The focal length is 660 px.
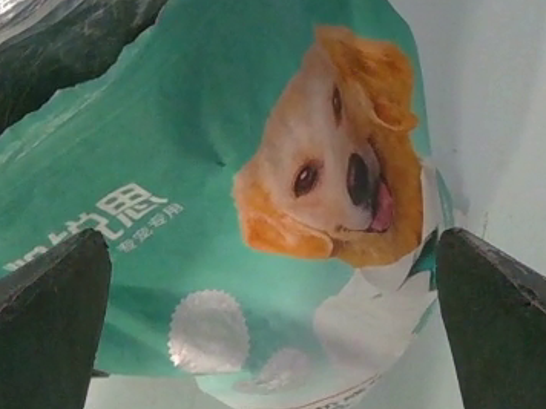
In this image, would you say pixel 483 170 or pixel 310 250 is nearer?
pixel 310 250

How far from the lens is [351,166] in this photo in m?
0.269

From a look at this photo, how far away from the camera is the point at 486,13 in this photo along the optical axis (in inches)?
22.29

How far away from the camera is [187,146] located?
0.215 metres

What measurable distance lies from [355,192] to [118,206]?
0.319 ft

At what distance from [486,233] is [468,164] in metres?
0.058

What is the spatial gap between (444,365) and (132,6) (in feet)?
1.241

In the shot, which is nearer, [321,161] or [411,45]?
[321,161]

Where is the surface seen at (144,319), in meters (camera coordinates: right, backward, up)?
(-0.053, -0.278, -0.047)

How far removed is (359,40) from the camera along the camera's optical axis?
266mm

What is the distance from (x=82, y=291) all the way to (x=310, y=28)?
14.6 centimetres

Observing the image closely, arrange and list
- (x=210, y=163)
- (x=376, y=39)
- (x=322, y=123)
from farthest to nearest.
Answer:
(x=376, y=39) → (x=322, y=123) → (x=210, y=163)

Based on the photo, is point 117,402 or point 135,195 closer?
point 135,195

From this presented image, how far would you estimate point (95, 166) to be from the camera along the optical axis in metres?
0.209

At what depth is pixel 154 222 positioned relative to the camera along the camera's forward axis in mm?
244

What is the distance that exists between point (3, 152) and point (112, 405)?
0.395m

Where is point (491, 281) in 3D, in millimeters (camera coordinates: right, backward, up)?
(37, -112, -13)

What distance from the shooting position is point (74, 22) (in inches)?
8.63

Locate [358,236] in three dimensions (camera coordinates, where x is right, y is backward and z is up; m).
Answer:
(0.036, -0.284, -0.013)

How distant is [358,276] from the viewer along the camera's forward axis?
12.06 inches

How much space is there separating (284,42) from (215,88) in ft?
0.114

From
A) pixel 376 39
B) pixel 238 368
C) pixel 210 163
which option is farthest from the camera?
pixel 238 368

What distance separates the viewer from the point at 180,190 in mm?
233
